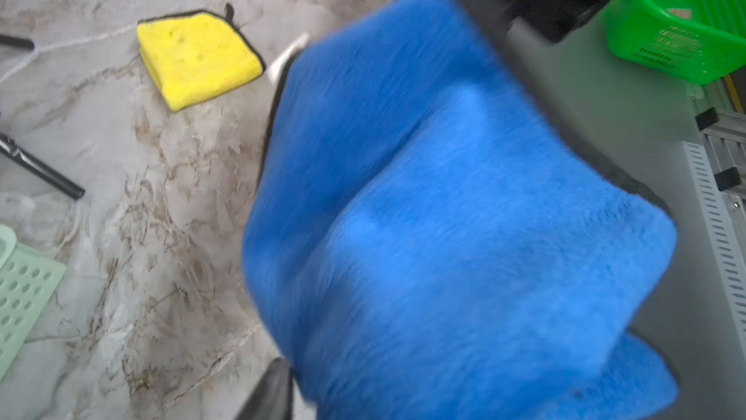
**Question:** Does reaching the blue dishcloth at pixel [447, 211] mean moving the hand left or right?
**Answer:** For the blue dishcloth at pixel [447, 211], it's right.

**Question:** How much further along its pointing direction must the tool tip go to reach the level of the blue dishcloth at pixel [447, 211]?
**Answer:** Roughly 0.6 in.

